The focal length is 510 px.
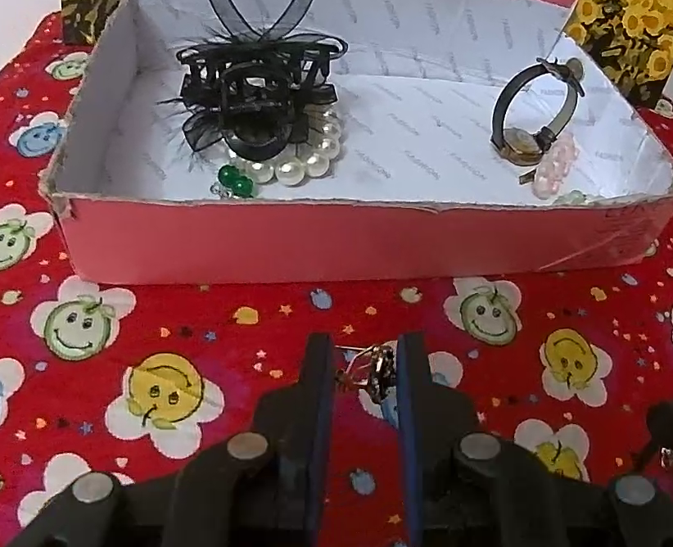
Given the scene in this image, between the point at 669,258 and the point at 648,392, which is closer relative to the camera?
the point at 648,392

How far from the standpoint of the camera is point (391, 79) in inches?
11.94

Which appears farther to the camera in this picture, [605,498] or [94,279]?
[94,279]

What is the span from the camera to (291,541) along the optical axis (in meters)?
0.070

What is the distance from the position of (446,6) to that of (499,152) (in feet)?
0.316

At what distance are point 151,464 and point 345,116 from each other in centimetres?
20.3

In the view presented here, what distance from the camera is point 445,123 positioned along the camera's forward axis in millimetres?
281

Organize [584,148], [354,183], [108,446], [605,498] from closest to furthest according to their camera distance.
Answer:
[605,498]
[108,446]
[354,183]
[584,148]

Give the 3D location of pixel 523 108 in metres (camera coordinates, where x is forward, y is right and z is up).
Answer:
(0.312, 0.127, 0.111)

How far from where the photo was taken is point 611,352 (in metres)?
0.200

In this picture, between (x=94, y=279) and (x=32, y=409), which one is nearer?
(x=32, y=409)

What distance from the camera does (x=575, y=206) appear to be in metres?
0.180

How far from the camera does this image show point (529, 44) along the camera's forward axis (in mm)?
292

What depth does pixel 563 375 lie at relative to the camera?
0.190 meters

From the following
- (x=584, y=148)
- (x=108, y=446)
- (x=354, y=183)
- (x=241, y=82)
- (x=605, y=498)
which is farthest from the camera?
(x=584, y=148)

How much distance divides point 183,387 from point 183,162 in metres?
0.112

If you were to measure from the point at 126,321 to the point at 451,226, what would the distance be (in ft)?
0.407

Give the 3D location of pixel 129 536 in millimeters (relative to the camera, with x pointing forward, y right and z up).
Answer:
(68, -33, -43)

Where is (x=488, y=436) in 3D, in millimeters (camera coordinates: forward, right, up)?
(79, 25, -28)

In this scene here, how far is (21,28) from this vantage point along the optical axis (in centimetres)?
31.9

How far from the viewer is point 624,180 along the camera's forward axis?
0.255 meters

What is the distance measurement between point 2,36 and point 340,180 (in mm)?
334

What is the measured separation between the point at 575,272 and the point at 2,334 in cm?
25.4
